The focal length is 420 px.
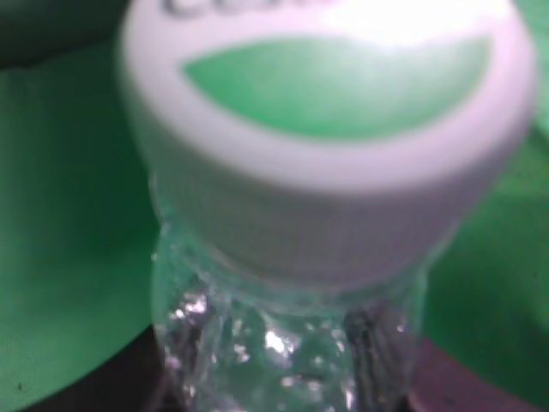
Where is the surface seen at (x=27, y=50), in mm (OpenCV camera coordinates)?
(-313, -180, 541)

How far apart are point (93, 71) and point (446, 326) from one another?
1.702ft

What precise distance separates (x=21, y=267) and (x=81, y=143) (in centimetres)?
15.8

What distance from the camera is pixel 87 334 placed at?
376mm

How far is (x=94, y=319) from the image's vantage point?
15.08 inches

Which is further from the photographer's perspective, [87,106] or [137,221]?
[87,106]

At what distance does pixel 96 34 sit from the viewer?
1.865 feet

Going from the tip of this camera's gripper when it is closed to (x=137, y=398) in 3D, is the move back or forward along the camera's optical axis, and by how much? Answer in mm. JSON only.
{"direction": "back", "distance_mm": 58}

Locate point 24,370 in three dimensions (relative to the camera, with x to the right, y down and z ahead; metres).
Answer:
(-0.211, 0.150, 0.358)

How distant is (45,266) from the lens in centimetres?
41.2

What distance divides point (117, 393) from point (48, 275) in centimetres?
39.6

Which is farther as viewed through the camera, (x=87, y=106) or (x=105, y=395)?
(x=87, y=106)

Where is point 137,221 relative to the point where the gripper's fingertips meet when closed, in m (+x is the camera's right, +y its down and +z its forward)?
(-0.145, -0.001, 0.320)

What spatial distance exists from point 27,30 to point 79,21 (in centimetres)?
6.2

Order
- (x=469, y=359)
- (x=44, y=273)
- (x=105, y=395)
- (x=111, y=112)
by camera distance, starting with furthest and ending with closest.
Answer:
(x=111, y=112)
(x=44, y=273)
(x=469, y=359)
(x=105, y=395)

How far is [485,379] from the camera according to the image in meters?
0.35

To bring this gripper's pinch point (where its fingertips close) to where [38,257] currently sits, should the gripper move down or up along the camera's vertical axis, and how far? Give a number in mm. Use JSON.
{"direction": "down", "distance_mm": 33}

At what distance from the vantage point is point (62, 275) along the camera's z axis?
0.41 meters

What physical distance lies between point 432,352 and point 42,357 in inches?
14.92

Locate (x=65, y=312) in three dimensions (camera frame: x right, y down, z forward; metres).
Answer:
(-0.189, 0.110, 0.386)

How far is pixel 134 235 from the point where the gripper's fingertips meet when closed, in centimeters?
34.4

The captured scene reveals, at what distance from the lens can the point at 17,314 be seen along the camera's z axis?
38.5 centimetres

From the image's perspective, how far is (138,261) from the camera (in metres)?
0.41

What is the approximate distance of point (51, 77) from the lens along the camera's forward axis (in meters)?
0.56

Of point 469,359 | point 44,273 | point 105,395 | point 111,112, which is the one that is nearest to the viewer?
point 105,395

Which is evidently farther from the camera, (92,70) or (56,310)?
(92,70)

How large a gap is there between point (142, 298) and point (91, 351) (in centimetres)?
5.9
